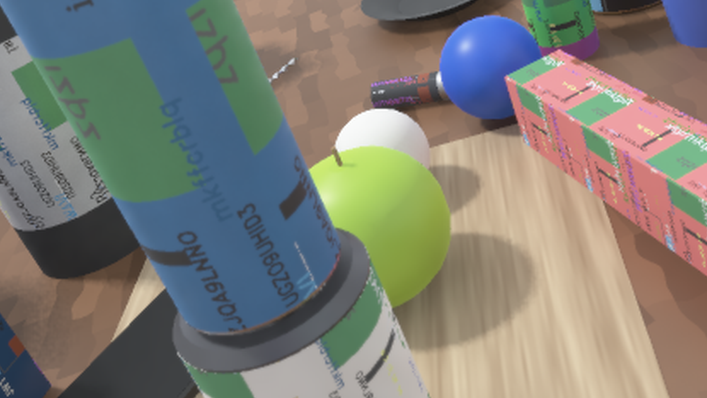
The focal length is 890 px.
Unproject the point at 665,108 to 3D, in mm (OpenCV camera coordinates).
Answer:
(155, -45, 424)

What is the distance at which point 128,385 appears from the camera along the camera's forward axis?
1.536 feet

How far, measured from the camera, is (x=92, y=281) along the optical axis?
58.3 centimetres

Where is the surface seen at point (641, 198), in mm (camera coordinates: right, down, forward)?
(138, 0, 415)

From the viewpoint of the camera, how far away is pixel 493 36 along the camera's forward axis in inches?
20.80

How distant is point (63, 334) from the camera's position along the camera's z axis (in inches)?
21.45

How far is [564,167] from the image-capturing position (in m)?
0.49

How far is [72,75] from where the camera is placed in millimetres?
225

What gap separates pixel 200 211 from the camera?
24.5 centimetres

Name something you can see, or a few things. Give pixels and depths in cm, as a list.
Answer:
- battery (408, 90): 61.4 cm

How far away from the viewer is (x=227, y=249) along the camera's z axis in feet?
0.82
